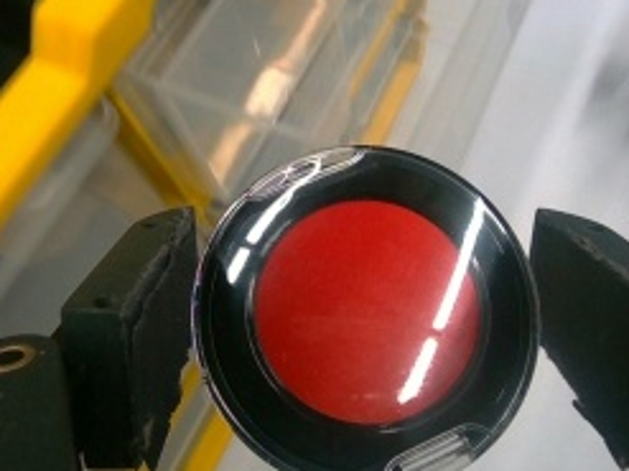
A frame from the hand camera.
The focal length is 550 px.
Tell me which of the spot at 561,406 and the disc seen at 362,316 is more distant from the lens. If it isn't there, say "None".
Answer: spot at 561,406
